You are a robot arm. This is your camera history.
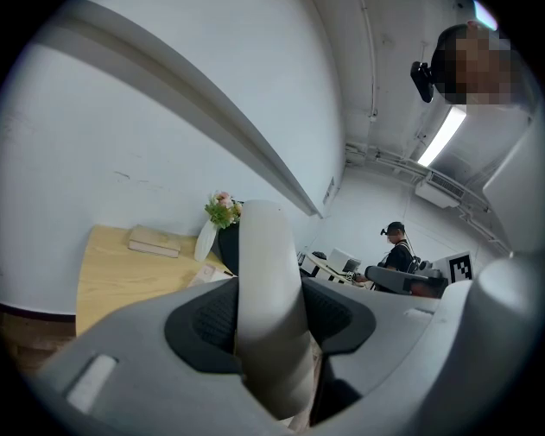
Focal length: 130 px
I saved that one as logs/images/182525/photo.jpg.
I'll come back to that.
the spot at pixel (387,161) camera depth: 8 feet
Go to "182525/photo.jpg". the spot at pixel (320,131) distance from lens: 4 feet
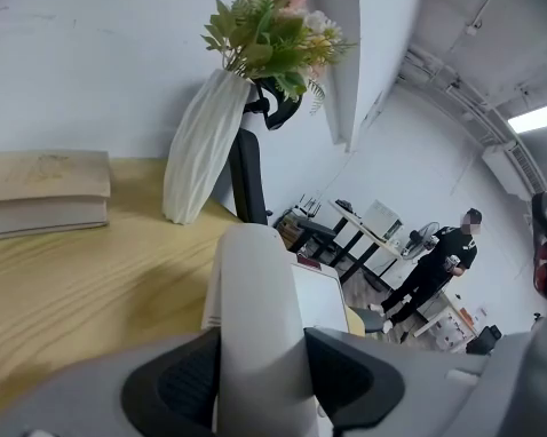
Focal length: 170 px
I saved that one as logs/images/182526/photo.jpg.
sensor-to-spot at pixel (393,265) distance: 9 feet
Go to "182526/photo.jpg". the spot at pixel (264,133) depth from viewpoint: 3 feet
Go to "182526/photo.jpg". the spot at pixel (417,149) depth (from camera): 9 feet
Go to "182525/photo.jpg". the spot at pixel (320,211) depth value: 9 feet
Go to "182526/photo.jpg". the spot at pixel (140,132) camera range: 1 foot
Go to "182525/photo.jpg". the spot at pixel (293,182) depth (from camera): 5 feet
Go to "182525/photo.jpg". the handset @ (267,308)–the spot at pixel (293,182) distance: 5 feet
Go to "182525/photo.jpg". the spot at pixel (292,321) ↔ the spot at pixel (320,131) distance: 6 feet
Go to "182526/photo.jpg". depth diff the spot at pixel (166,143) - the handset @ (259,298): 1 foot
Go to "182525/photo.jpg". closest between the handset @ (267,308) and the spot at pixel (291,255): The handset @ (267,308)
